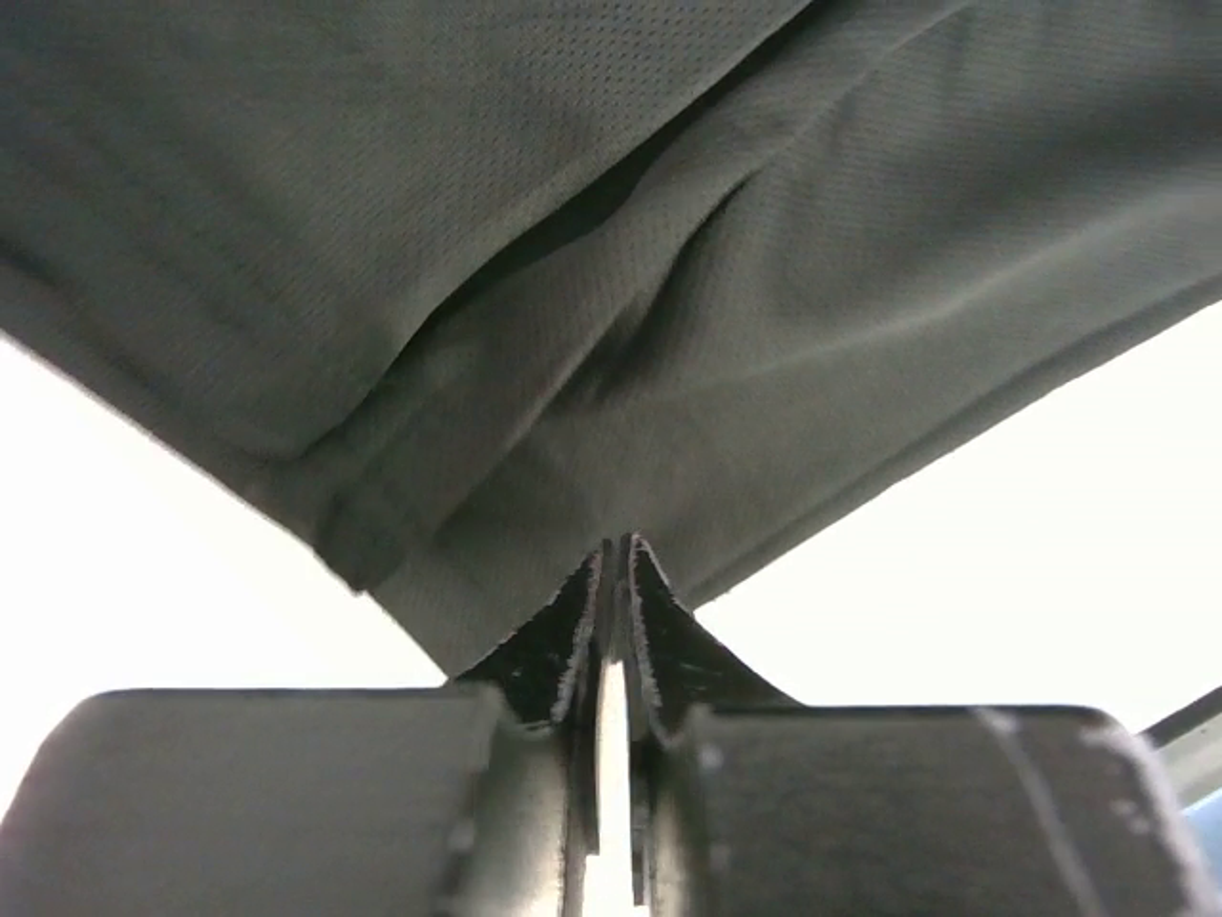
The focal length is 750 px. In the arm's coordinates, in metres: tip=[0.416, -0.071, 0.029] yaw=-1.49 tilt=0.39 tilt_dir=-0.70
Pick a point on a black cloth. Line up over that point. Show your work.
Black cloth: at (499, 285)
Spot straight below the gripper: (590, 500)
Error right in the picture ≈ -0.016 m
Error up in the picture ≈ 0.051 m
Picture right, in the arm's axes = (cos(yaw), sin(yaw)) = (cos(-1.49), sin(-1.49)) = (0.081, -0.997)
Picture up, in the arm's axes = (-sin(yaw), cos(yaw)) = (0.997, 0.081)
Move = error right * picture right + error up * picture up = -0.016 * (0.081, -0.997) + 0.051 * (0.997, 0.081) = (0.050, 0.020) m
New position = tip + move = (0.416, -0.071) + (0.050, 0.020) = (0.466, -0.051) m
Length of the move = sqrt(0.050^2 + 0.020^2) = 0.054 m
Lined up already (within 0.02 m)? 0.054 >= 0.02, so no
